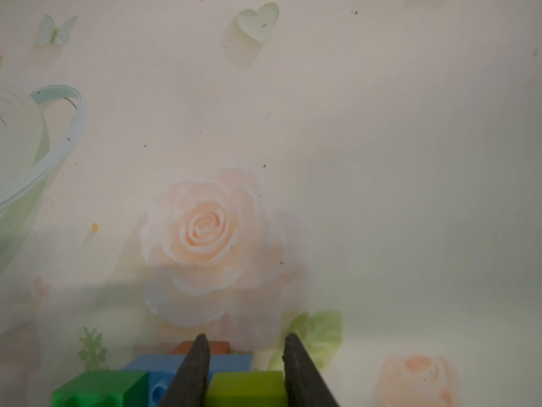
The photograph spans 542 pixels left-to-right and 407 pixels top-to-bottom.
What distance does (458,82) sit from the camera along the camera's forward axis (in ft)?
0.542

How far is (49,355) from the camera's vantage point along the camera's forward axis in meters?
0.141

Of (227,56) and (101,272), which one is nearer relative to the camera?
(101,272)

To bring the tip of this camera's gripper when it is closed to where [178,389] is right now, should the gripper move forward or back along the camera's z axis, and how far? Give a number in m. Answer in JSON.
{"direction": "back", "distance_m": 0.032}

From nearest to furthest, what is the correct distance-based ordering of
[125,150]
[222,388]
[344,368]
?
1. [222,388]
2. [344,368]
3. [125,150]

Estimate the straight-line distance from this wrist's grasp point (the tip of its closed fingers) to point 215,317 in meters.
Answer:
0.057

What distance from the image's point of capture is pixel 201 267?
0.148 meters

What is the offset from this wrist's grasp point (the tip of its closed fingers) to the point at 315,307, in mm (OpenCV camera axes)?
(36, 5, 48)

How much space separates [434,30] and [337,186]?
0.400 feet

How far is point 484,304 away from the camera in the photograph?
13.7 centimetres

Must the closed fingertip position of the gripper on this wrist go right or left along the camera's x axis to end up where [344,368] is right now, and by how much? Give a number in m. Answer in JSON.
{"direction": "right", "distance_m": 0.052}

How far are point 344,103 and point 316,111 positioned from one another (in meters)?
0.019

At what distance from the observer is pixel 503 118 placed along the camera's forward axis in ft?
0.520

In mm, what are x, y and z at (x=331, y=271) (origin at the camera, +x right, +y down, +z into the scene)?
(37, 39, 144)

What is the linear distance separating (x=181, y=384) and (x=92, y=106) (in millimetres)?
214

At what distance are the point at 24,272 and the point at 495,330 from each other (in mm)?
312

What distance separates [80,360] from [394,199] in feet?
0.759

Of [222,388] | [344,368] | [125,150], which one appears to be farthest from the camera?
[125,150]

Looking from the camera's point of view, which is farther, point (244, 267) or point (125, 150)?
point (125, 150)

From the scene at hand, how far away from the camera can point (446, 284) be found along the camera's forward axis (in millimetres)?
140

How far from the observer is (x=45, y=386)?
0.448 feet

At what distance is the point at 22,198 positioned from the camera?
6.58 inches

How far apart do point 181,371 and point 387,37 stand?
22.0 centimetres

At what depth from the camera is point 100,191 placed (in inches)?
6.46

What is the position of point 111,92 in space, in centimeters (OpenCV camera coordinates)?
(-13.5, -8.7, 18.2)

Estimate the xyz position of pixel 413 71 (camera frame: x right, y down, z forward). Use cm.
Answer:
(9.5, -8.2, 16.9)
